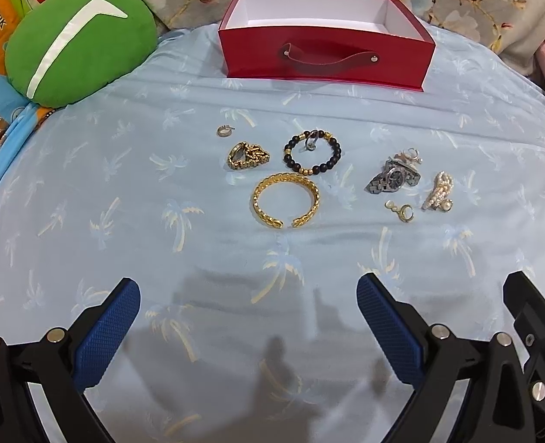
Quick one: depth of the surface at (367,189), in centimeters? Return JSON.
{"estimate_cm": 24.4}

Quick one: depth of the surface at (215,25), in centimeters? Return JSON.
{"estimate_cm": 44.9}

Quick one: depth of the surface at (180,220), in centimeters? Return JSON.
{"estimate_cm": 23.3}

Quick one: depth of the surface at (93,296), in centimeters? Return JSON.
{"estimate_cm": 19.2}

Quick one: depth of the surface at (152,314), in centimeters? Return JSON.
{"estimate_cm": 18.7}

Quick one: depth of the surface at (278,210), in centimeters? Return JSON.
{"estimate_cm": 23.5}

